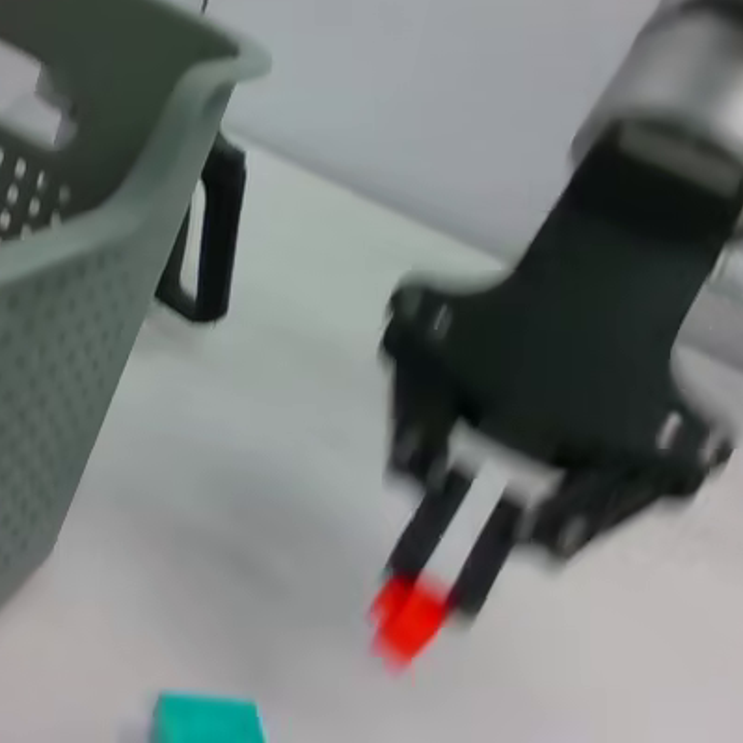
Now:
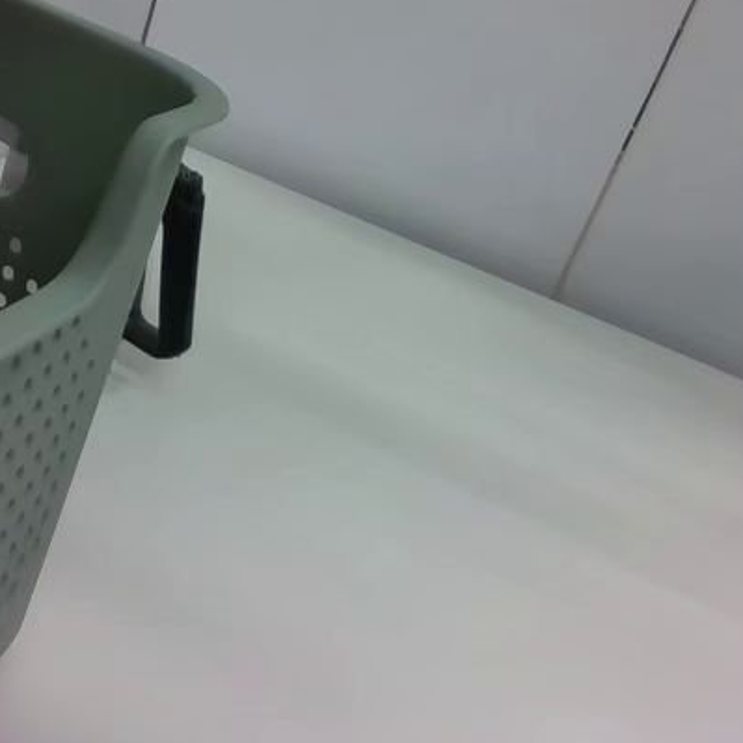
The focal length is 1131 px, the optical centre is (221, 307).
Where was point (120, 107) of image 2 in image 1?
[166, 63]
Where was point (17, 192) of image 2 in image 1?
[67, 148]
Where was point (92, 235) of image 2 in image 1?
[134, 167]
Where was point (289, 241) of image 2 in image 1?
[328, 228]
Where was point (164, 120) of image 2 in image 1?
[208, 69]
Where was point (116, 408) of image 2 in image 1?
[150, 369]
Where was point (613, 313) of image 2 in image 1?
hidden
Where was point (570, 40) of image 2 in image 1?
[615, 43]
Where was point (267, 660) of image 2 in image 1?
[282, 602]
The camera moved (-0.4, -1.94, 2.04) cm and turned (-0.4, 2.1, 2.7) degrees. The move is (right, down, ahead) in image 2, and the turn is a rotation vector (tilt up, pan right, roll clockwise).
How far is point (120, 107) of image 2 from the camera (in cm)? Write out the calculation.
Match in image 1: (166, 63)
Lens distortion: small
Corrected for the turn = (166, 63) rotated by (0.4, -2.1, -2.7) degrees = (113, 58)
Shift in y = 58 - 107 = -49 px
Pixels from centre = 58 - 307 = -249 px
Depth = (focal length · move down - pixels from centre · move ahead) / shift = (1131 · (-1.94) - (-249) · 2.04) / (-49) = (-2194.14 - (-507.96)) / (-49) = -1686.18 / (-49) = 34.4 cm
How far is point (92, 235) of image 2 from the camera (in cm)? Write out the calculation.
Match in image 1: (134, 167)
Lens distortion: small
Corrected for the turn = (134, 167) rotated by (0.4, -2.1, -2.7) degrees = (85, 164)
Shift in y = 164 - 235 = -71 px
Pixels from centre = 164 - 307 = -143 px
Depth = (focal length · move down - pixels from centre · move ahead) / shift = (1131 · (-1.94) - (-143) · 2.04) / (-71) = (-2194.14 - (-291.72)) / (-71) = -1902.42 / (-71) = 26.8 cm
